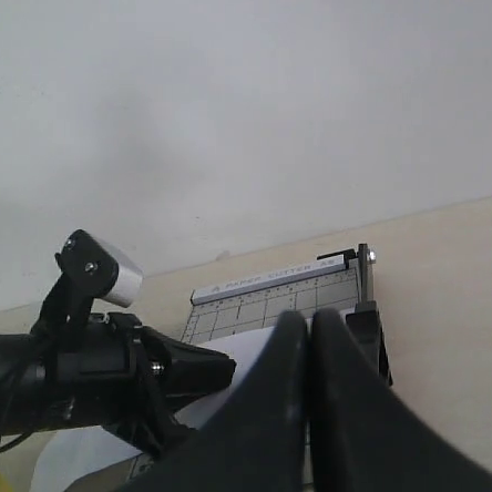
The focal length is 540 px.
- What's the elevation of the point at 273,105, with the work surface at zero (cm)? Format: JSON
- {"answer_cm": 18.0}
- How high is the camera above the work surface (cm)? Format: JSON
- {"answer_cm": 31.9}
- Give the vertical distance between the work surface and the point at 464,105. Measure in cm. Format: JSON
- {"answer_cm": 12.1}
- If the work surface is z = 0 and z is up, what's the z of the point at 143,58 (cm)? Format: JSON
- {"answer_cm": 27.0}
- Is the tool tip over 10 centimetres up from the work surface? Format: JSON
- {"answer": true}
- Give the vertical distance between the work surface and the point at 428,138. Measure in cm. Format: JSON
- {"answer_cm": 9.3}
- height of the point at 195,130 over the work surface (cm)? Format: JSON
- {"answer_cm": 17.7}
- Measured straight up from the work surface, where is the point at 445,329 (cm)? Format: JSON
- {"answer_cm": 0.0}
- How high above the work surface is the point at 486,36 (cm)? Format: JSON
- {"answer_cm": 18.9}
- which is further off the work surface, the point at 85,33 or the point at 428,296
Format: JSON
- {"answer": "point at 85,33"}
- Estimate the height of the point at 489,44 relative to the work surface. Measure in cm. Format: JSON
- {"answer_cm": 18.0}
